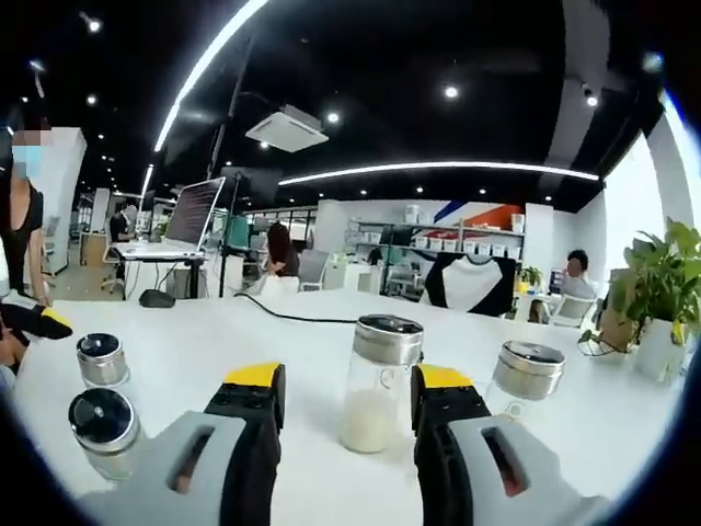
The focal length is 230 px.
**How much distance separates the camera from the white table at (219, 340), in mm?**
334

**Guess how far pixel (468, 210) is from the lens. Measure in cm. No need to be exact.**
455

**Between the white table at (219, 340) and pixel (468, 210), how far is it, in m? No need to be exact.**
5.26

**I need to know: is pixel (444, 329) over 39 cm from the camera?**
yes

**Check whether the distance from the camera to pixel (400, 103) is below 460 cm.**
yes

